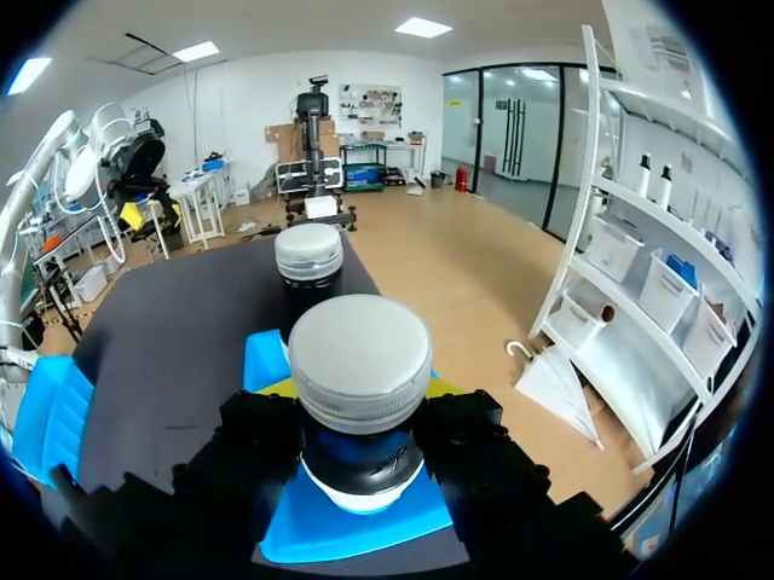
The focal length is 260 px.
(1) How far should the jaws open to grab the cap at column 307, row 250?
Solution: I'd put it at 38 millimeters.
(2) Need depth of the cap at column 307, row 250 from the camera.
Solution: The cap at column 307, row 250 sits about 136 millimeters away.
